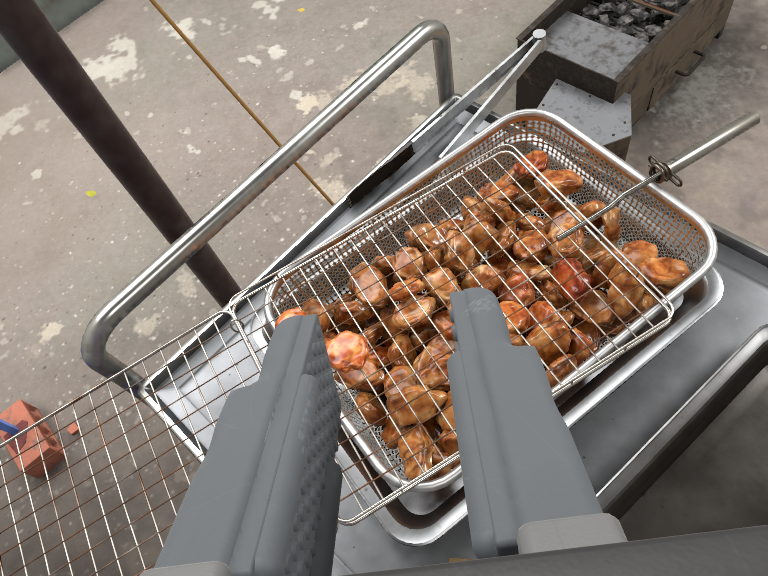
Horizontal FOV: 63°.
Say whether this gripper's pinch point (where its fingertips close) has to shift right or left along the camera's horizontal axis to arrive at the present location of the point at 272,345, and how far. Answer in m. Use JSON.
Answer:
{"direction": "left", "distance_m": 0.027}

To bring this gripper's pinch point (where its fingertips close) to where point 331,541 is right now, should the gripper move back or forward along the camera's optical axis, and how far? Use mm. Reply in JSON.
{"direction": "back", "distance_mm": 38}

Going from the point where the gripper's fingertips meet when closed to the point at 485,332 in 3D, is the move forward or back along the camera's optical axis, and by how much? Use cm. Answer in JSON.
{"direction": "back", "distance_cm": 2.8}

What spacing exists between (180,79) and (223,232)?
76.9 cm

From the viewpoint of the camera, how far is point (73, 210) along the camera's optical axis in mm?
2063

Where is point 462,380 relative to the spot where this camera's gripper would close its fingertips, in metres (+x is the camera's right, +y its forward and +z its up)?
(0.012, -0.041, -0.001)

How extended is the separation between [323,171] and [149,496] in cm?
105.5

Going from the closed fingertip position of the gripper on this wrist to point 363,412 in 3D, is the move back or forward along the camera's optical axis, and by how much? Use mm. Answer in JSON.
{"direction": "forward", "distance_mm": 437}

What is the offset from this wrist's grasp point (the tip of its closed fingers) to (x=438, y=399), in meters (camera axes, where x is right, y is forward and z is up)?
(0.047, 0.416, -0.086)

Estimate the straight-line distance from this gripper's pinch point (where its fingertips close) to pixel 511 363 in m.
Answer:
0.05

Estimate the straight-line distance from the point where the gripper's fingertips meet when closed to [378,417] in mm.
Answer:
454

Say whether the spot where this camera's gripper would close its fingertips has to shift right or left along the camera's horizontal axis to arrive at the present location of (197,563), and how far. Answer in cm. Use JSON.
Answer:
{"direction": "left", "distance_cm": 2.6}

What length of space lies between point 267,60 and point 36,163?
0.90m

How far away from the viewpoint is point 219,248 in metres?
1.88

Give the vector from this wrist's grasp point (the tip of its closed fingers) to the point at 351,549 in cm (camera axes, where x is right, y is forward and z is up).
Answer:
(-3.2, 41.7, -22.2)

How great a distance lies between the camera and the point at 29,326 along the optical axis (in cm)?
185.2

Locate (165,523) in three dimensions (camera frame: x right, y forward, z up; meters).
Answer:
(-0.521, 1.491, -0.562)

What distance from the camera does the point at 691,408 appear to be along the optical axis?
55.5 centimetres

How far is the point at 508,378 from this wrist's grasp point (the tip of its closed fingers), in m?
0.05

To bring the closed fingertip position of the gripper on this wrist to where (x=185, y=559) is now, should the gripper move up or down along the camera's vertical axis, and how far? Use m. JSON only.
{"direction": "down", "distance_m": 0.021}
